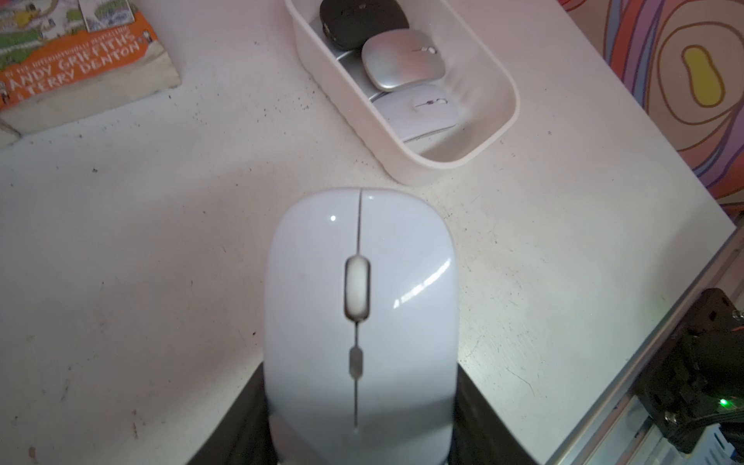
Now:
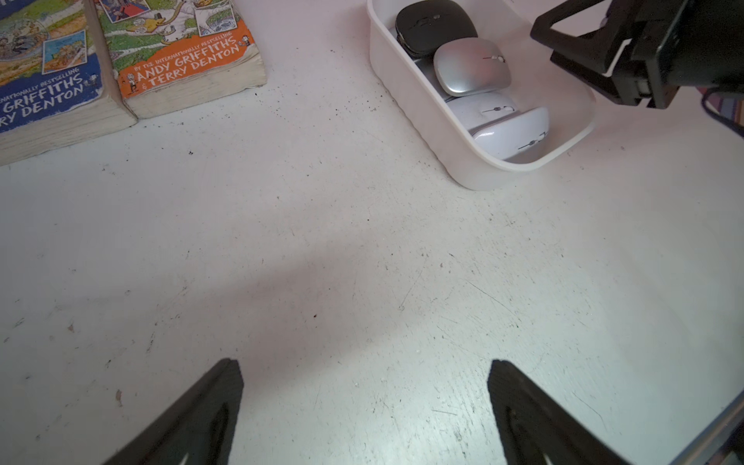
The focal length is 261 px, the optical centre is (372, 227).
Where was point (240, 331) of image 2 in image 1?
[171, 361]
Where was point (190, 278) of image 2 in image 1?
[107, 312]
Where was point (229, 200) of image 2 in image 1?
[147, 220]
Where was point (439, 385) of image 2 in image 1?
hidden
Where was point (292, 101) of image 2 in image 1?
[214, 102]
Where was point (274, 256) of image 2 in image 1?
[205, 276]
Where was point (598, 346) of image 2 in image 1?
[528, 322]
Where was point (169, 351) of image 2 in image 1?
[90, 394]
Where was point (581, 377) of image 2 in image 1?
[513, 353]
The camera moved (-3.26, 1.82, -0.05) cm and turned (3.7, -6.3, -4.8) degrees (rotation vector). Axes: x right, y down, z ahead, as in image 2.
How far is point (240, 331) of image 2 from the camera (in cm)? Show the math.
Same point in image 1: (171, 361)
Lens distortion: small, but non-square pixels can throw off triangulation
Estimated depth ≈ 21.0 cm
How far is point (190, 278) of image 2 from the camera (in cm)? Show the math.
Same point in image 1: (107, 312)
Lens distortion: small
Corrected for the turn = (107, 312) rotated by (-3.7, 6.3, 4.8) degrees = (149, 302)
Disparity in x = 149 − 190 = -41 px
Pixels from centre = 149 − 372 = -223 px
Depth = (focal length × move right − pixels from centre × move ahead) ÷ disparity = (261 × (-3.26) − (-223) × (-0.05)) ÷ (-41) = (-850.86 − 11.15) ÷ (-41) = -862.01 ÷ (-41) = 21.0 cm
